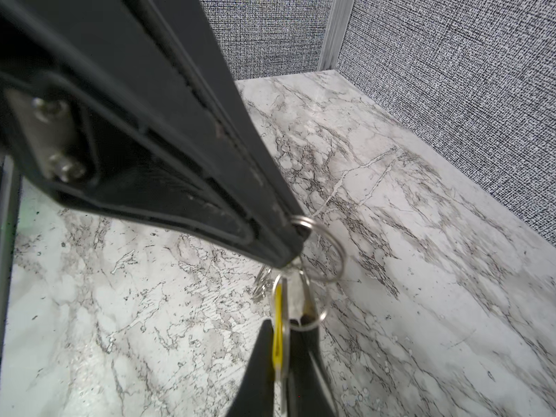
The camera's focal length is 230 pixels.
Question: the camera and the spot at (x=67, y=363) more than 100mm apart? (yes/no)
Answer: Yes.

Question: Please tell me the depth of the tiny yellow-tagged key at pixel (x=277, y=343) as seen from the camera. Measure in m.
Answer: 0.077m.

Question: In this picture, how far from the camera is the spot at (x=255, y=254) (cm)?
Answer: 7.1cm.

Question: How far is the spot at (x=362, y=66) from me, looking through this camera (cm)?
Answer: 64.6cm.

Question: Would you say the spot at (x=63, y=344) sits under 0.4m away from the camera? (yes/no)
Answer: Yes.

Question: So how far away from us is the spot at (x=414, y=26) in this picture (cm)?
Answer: 50.6cm.

